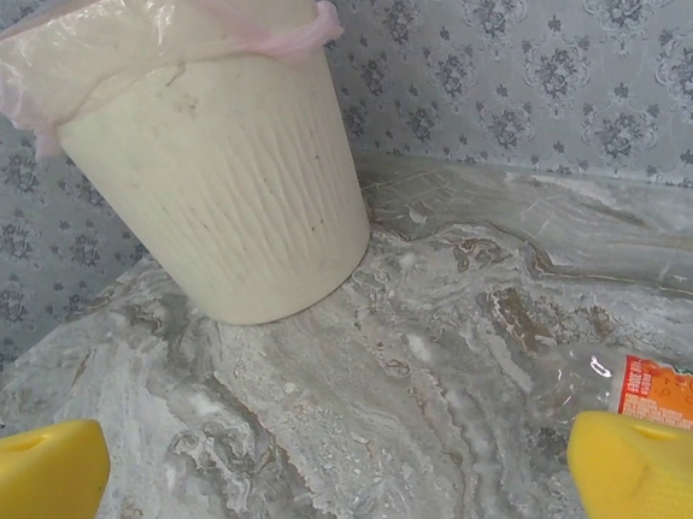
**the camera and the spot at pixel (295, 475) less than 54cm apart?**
Yes.

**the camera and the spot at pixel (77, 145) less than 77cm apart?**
Yes.

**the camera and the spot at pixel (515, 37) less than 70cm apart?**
Yes.

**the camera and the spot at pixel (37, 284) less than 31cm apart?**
No.

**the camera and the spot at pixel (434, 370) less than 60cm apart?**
Yes.

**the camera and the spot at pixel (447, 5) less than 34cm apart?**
No.

